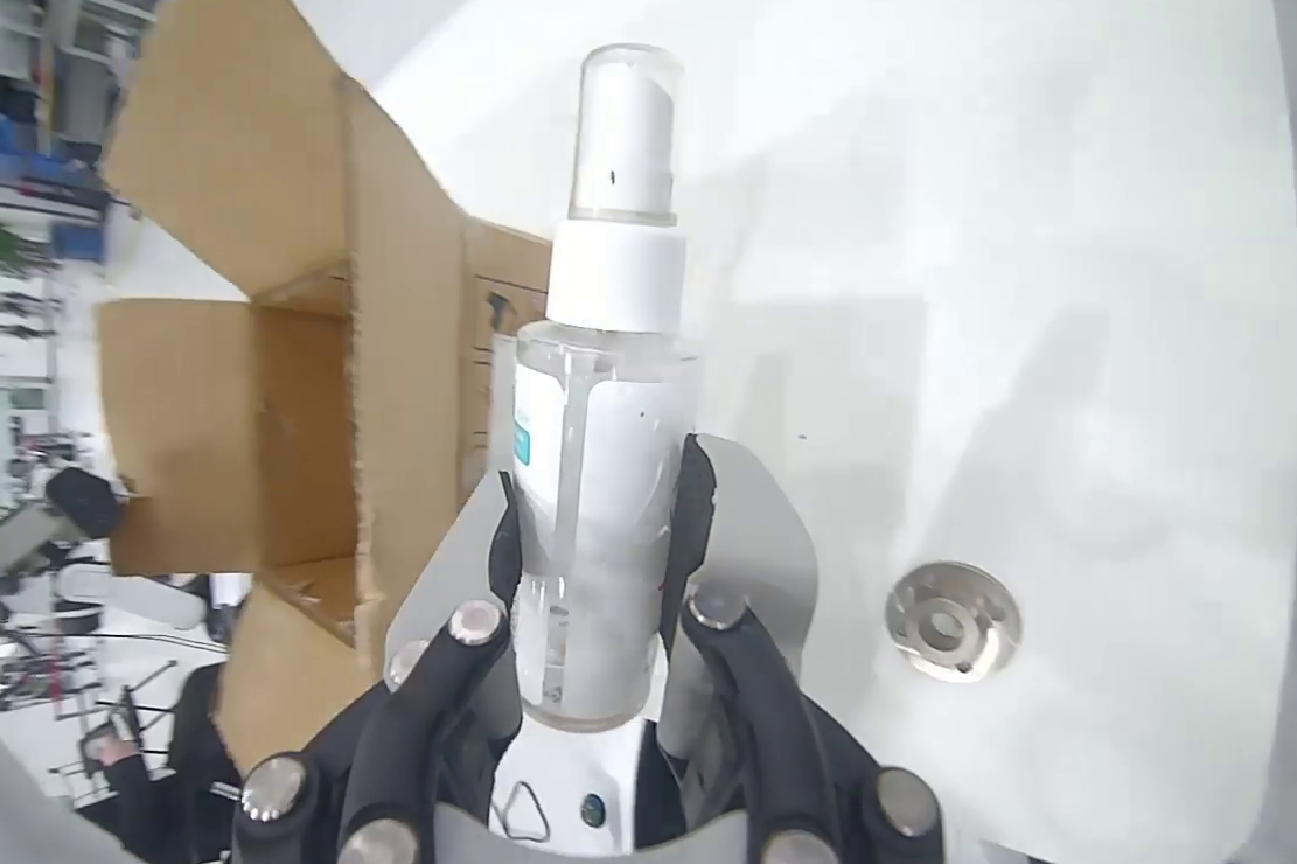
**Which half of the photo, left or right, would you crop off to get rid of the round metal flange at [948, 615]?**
right

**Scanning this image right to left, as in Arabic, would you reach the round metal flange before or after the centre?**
before

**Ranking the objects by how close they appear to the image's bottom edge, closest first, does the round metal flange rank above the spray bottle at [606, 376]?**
yes

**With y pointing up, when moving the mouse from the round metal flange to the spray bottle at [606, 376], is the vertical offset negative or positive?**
positive

